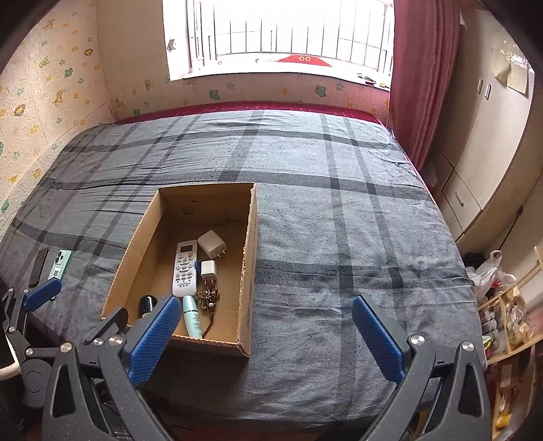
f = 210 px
Operator: Who is nearer to the camera, the open cardboard box at (x=249, y=233) or the white remote at (x=185, y=268)?
Robot: It's the open cardboard box.
Operator: how far between the white remote at (x=185, y=268) and the teal tube at (x=191, y=317)
Roughly is fine.
Robot: I'd say 10cm.
Operator: How far does the spot at (x=362, y=114) lie from the point of view of this shot? Roughly is fine.
Robot: It's about 108cm away.
Operator: camera to the teal tube at (x=191, y=317) distance pls
Roughly is fine.
Robot: Somewhere near 31cm.
Operator: How far is the open cardboard box at (x=249, y=233) away from the spot at (x=362, y=114)? Roughly is fine.
Robot: It comes to 125cm.
Operator: The spot at (x=164, y=341) or the spot at (x=358, y=286): which one is farther away from the camera?
Robot: That would be the spot at (x=358, y=286).
Operator: I'd like the distance from the camera to the grey plaid bed cover at (x=340, y=238). Roughly is fine.
Robot: Close to 44cm.
Operator: When you look at this picture and think about how far things are from the camera, which would you say is nearer, the spot at (x=195, y=365) or the spot at (x=284, y=303)?
Robot: The spot at (x=195, y=365) is closest.
